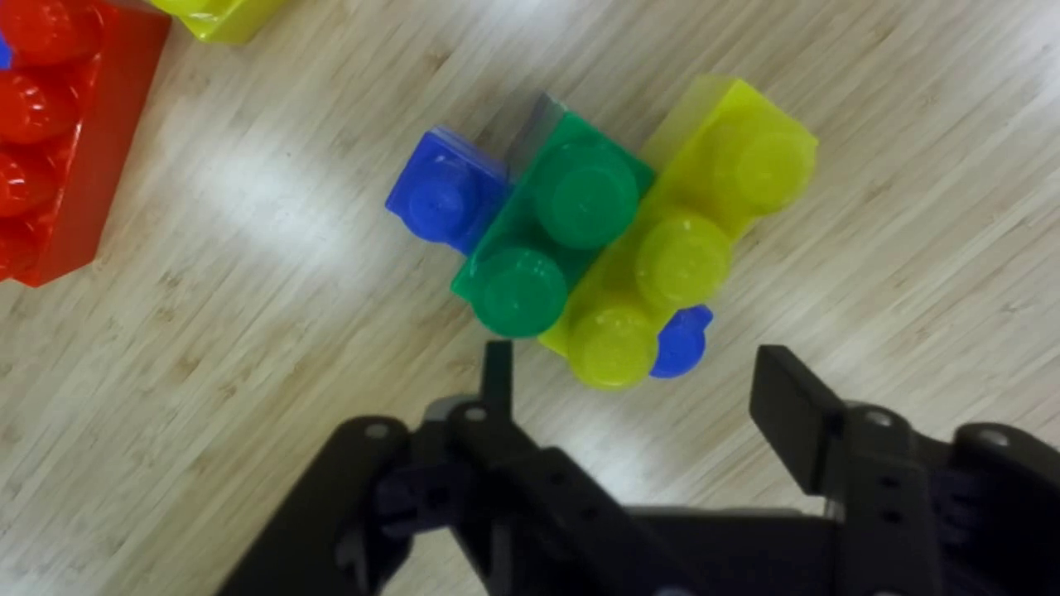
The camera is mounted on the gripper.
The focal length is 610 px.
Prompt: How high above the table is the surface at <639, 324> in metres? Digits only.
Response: 0.132

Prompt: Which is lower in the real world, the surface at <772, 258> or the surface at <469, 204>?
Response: surface at <772, 258>

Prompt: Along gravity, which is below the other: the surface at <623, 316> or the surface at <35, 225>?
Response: surface at <35, 225>

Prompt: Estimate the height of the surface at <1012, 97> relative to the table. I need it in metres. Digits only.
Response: 0.000

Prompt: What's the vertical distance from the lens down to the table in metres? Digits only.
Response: 0.285

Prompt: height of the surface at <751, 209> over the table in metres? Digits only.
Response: 0.129

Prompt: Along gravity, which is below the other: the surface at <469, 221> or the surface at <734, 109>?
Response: surface at <469, 221>

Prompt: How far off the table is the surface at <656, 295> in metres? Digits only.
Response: 0.129

